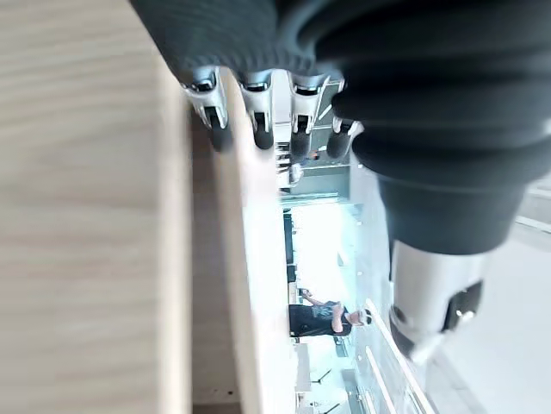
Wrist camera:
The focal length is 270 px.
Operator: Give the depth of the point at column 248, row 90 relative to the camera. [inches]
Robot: Depth: 5.9in.
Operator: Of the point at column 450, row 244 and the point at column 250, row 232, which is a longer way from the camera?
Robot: That would be the point at column 250, row 232.
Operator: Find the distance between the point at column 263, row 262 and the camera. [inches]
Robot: The point at column 263, row 262 sits about 11.3in away.
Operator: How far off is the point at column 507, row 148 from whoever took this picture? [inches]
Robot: Somewhere near 2.1in.
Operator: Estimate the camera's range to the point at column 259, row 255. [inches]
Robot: The camera is 10.5in from the point at column 259, row 255.
